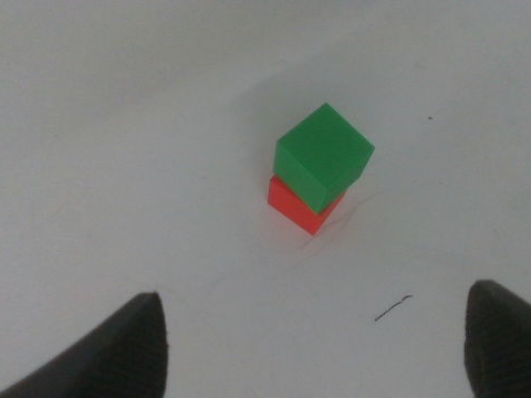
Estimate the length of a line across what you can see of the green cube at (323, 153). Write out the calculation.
True size ≈ 6.5 cm
Endpoints: (289, 187), (351, 126)
Size in the image = √((351 − 289)² + (187 − 126)²) = 87 px
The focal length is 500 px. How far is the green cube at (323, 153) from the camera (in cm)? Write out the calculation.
Distance = focal length × true size / size in the image = 500 × 6.5 / 87 = 37.4 cm
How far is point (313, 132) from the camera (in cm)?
34.7
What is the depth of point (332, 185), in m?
0.336
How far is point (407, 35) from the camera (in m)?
0.551
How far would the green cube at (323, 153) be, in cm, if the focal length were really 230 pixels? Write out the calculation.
Distance = focal length × true size / size in the image = 230 × 6.5 / 87 = 17.2 cm
